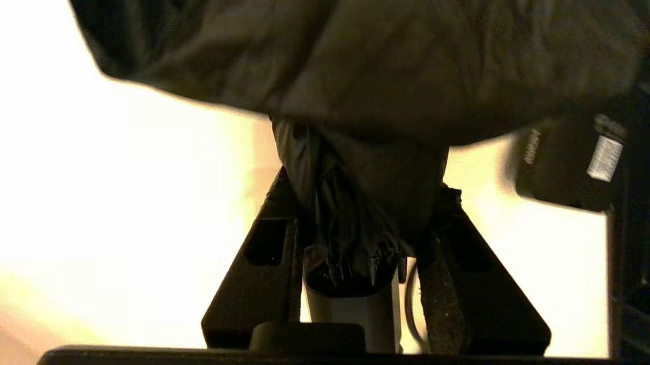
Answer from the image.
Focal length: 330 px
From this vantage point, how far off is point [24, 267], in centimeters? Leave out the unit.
24.3

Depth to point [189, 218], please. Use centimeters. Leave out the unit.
25.5

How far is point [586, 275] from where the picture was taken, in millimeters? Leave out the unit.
320

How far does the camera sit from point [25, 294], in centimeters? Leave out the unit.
24.9

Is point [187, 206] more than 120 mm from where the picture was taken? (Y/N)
Y.

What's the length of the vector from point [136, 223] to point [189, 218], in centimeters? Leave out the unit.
4.2

